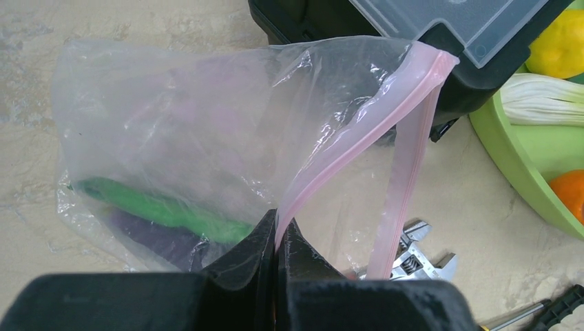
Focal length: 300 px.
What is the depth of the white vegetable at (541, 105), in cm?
35.0
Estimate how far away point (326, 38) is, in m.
0.228
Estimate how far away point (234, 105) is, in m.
0.335
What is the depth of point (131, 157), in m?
0.343
